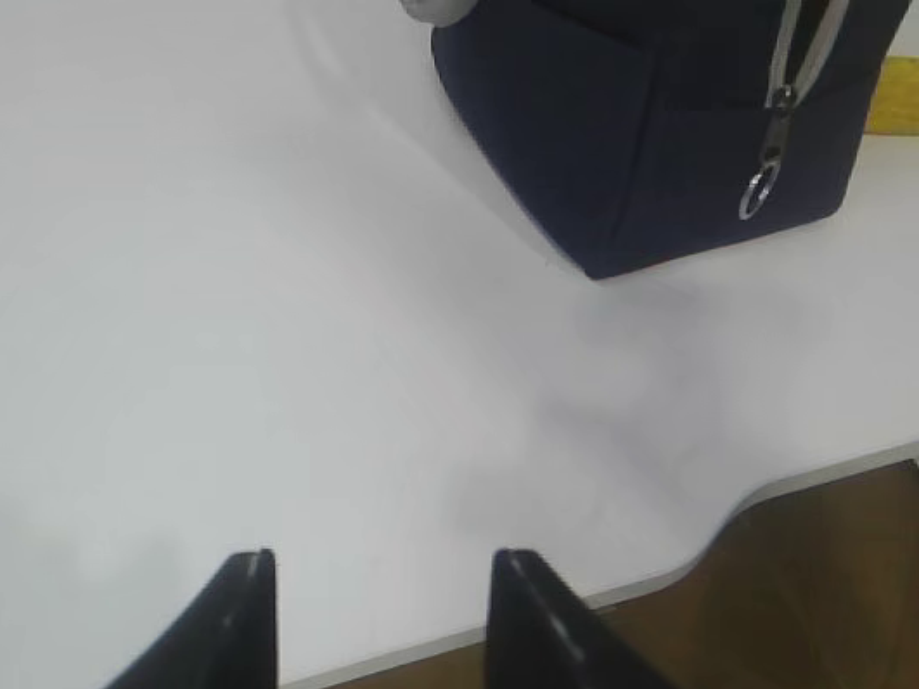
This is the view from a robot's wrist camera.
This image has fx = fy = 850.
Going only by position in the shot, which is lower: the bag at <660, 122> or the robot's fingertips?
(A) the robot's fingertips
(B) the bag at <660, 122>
(A)
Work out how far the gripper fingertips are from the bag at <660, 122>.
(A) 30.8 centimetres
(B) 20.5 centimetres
(A)
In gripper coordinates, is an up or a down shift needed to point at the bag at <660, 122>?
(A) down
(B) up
(B)
